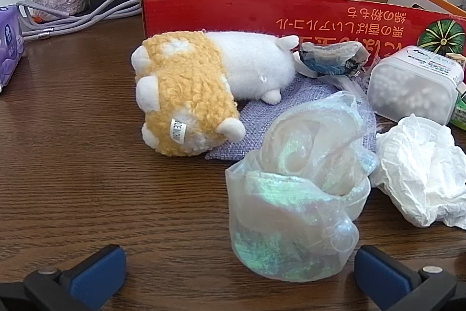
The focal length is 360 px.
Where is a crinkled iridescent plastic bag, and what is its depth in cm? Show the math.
Location: (297, 192)
Endpoints: (296, 106), (310, 280)
Apparent span = sqrt((310 - 296)^2 + (280 - 106)^2) = 175 px
Real span ≈ 6.5 cm
Depth = focal length * real span / apparent span = 360 * 6.5 / 175 = 13.4 cm
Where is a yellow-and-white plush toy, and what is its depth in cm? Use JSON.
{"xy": [191, 75], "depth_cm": 19.2}
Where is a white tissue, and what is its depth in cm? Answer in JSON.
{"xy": [423, 171], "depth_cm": 16.8}
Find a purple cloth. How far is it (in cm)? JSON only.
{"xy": [257, 115], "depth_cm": 24.3}
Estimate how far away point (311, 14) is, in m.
0.288
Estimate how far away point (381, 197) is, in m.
0.190
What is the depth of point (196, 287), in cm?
14.6
